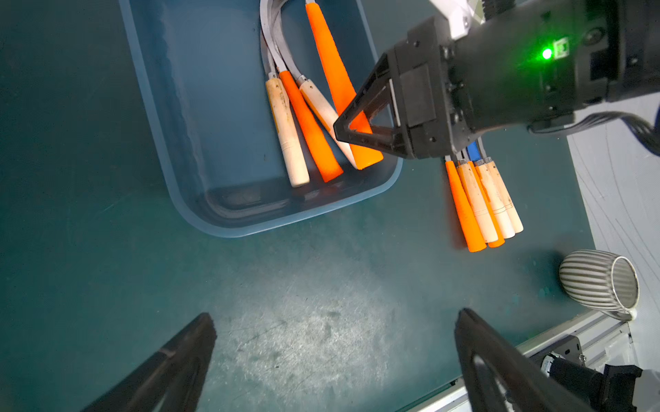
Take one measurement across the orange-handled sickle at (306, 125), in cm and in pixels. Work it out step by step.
Actual size ≈ 14.5 cm
Edge pixels: (279, 74), (334, 178)
Apparent size = √((334 − 279)² + (178 − 74)²) = 118 px
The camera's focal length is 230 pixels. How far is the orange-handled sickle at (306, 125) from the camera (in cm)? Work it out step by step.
Depth = focal length × actual size ÷ apparent size = 230 × 14.5 ÷ 118 = 28.3 cm
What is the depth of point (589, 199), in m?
0.543
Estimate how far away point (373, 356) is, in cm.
31.0
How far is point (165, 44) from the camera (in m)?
0.266
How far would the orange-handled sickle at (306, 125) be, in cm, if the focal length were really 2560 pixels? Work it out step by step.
Depth = focal length × actual size ÷ apparent size = 2560 × 14.5 ÷ 118 = 314.6 cm
